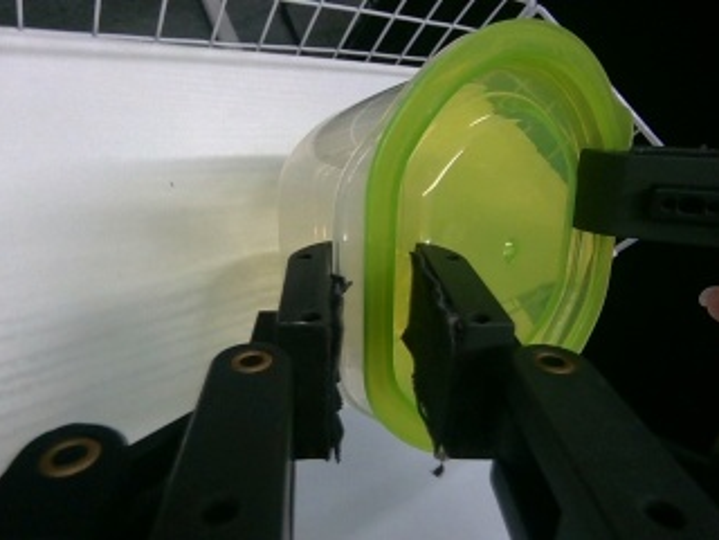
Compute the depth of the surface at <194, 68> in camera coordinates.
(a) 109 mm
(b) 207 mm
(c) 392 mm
b
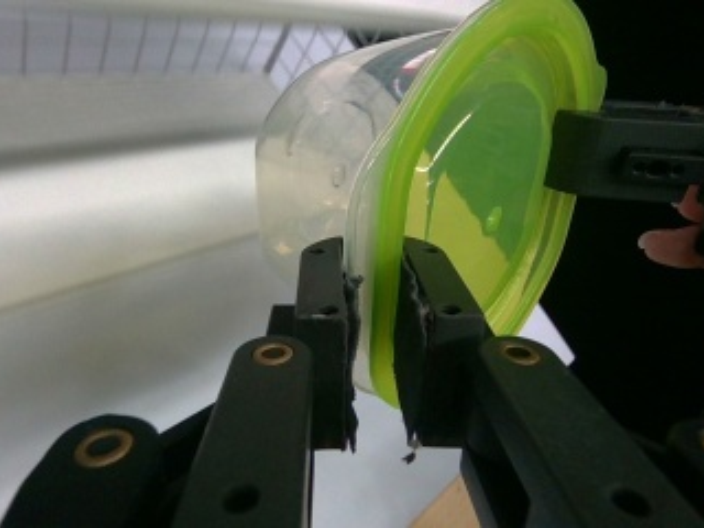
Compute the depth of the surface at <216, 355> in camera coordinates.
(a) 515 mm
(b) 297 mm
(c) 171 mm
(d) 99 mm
b
